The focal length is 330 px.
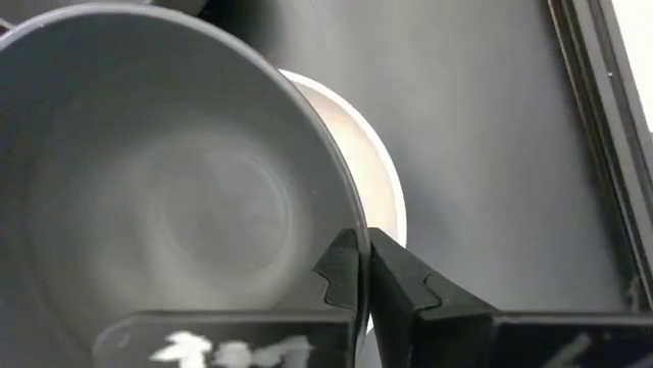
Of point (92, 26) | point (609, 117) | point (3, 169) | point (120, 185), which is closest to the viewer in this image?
point (92, 26)

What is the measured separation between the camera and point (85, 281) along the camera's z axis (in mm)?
147

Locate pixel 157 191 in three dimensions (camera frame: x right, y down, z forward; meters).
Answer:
(-0.078, 0.003, 0.151)

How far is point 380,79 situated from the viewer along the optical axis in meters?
0.218

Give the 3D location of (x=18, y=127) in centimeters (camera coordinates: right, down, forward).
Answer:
(-11.0, -2.1, 11.7)

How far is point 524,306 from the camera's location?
0.691 ft

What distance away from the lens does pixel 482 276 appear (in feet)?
0.700

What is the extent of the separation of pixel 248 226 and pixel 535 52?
204 millimetres

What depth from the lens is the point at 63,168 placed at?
0.442 ft

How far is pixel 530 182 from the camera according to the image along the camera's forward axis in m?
0.209

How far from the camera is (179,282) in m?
0.155

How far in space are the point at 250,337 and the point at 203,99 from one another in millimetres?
112

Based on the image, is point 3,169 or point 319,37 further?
point 319,37

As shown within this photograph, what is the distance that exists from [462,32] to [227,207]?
0.599ft

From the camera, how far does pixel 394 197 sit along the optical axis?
20.3 cm

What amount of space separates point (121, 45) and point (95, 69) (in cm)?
1.7

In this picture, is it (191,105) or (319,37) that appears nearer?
(191,105)
